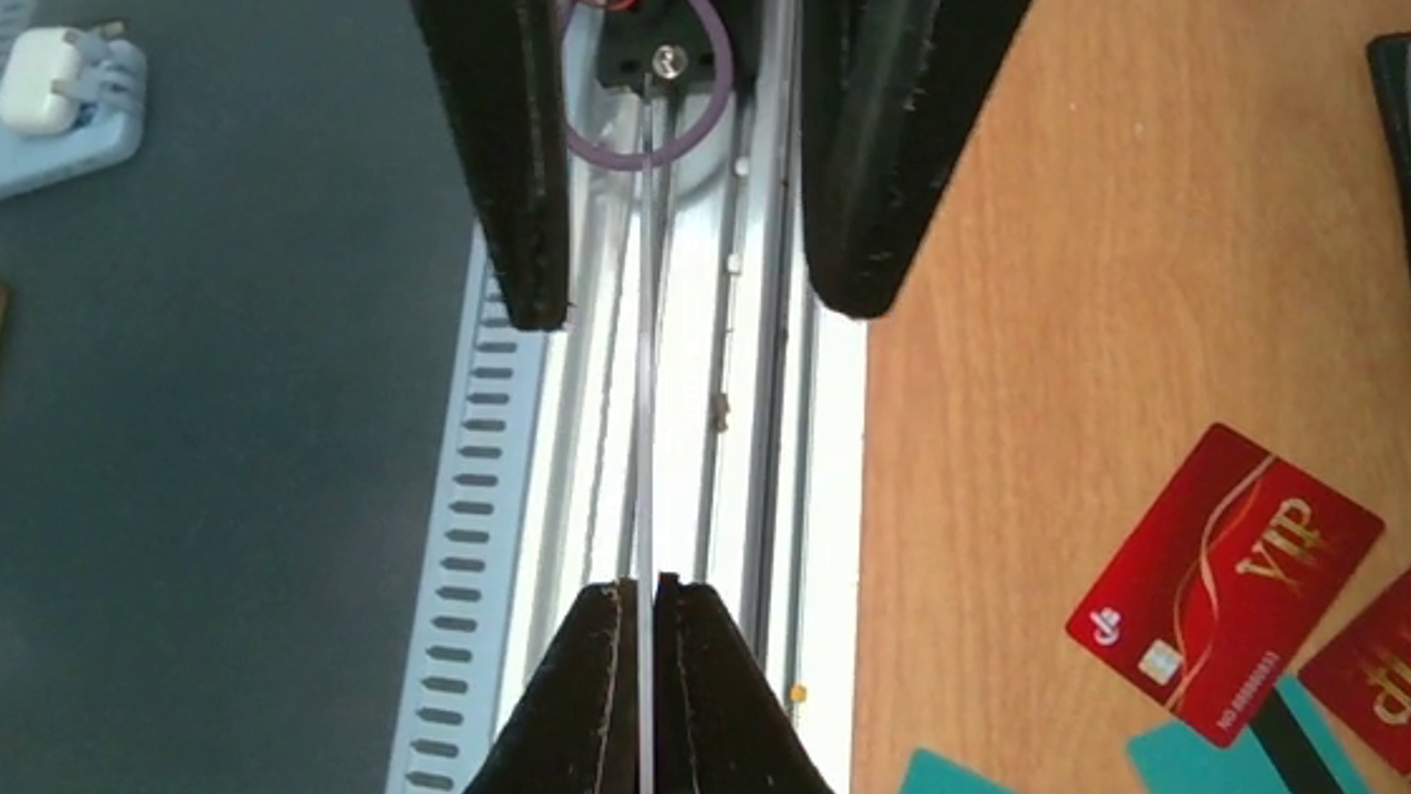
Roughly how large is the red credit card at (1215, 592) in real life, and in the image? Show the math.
Real size ≈ 8.4 cm
Edges: (1144, 691), (1302, 472)
Size in pixels = √((1302 - 1144)² + (691 - 472)²) = 270 px
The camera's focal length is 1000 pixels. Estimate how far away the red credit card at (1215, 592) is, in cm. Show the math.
Depth = focal length × real size / size in pixels = 1000 × 8.4 / 270 = 31.1 cm
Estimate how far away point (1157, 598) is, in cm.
30.8
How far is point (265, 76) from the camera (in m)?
0.51
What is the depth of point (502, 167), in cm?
8.0
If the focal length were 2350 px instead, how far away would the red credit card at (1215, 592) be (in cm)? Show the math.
Depth = focal length × real size / size in pixels = 2350 × 8.4 / 270 = 73.1 cm
